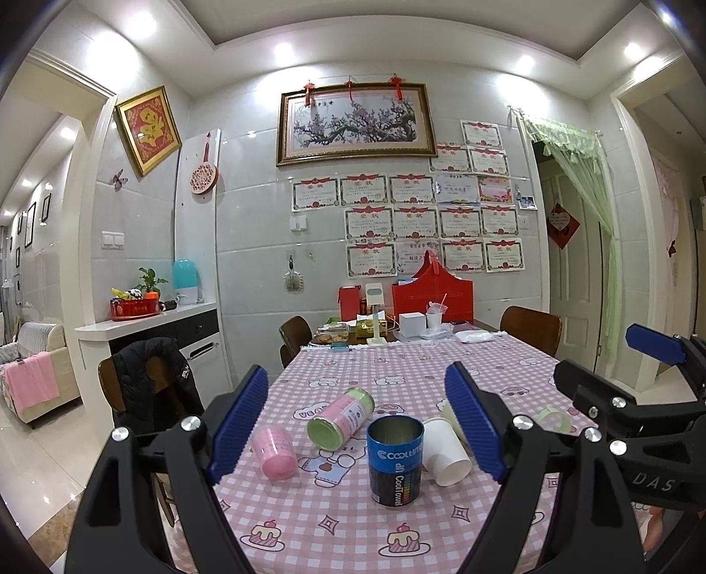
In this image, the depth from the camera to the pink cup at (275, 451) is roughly 0.318 meters.
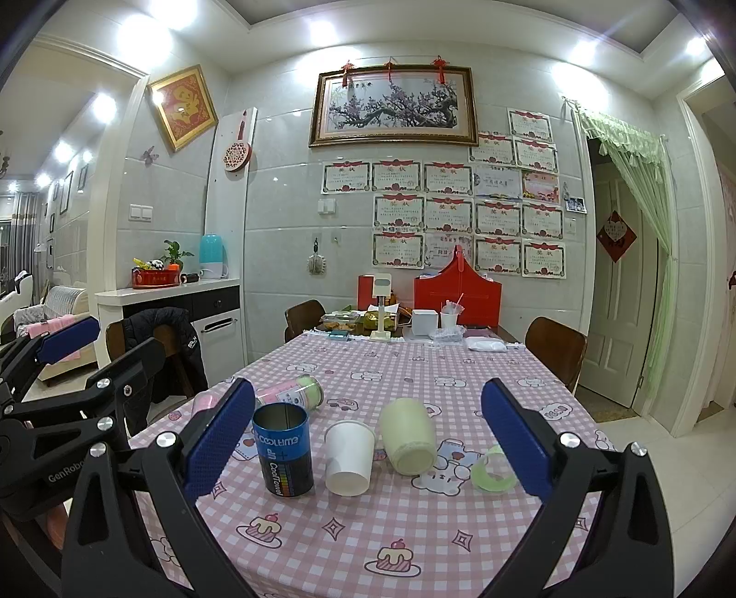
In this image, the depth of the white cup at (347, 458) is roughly 0.299 meters.
